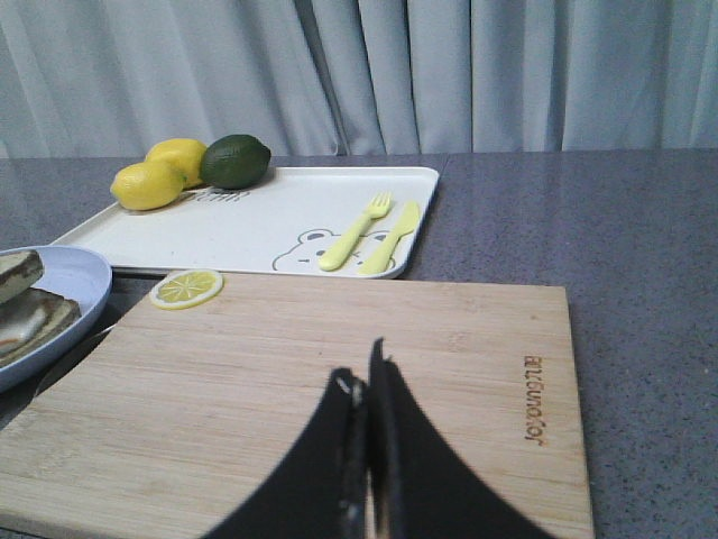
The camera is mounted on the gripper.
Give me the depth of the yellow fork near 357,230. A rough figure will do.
About 53cm

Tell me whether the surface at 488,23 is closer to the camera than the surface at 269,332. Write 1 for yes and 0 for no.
0

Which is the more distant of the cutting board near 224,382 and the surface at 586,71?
The surface at 586,71

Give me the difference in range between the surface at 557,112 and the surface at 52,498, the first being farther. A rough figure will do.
About 39cm

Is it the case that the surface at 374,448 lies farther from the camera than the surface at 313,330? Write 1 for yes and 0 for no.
0

